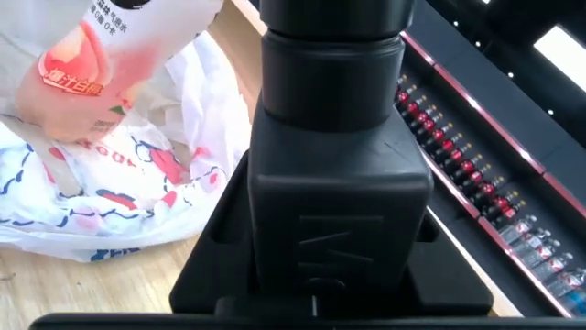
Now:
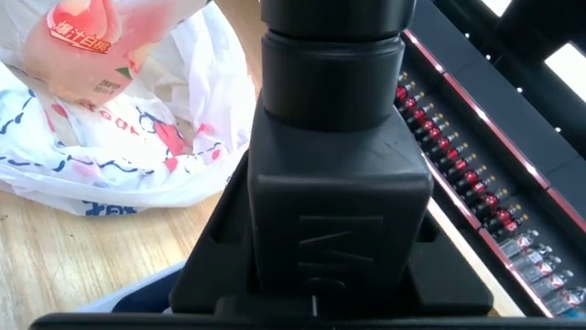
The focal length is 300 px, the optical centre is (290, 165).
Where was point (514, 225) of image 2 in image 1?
[512, 211]
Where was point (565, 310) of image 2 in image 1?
[566, 292]
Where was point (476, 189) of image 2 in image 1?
[473, 178]
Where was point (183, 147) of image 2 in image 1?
[181, 172]
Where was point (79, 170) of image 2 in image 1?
[81, 223]
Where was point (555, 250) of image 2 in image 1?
[554, 234]
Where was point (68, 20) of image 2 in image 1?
[59, 67]
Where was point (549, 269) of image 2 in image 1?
[549, 252]
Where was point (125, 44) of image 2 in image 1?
[117, 85]
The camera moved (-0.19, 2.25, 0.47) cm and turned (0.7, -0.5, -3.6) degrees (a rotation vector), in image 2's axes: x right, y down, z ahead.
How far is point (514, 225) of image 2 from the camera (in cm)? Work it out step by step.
Match in image 1: (512, 211)
Lens distortion: small
With the camera's turn undone = (512, 211) rotated by (-0.7, 0.5, 3.6) degrees = (513, 229)
Disparity in y = 229 - 225 = 4 px, too small to triangulate
Depth by eye ~ 154.7 cm
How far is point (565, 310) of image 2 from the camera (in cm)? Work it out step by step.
Match in image 1: (566, 292)
Lens distortion: small
With the camera's turn undone = (566, 292) rotated by (-0.7, 0.5, 3.6) degrees = (564, 315)
Disparity in y = 315 - 310 = 5 px, too small to triangulate
Depth by eye ~ 137.3 cm
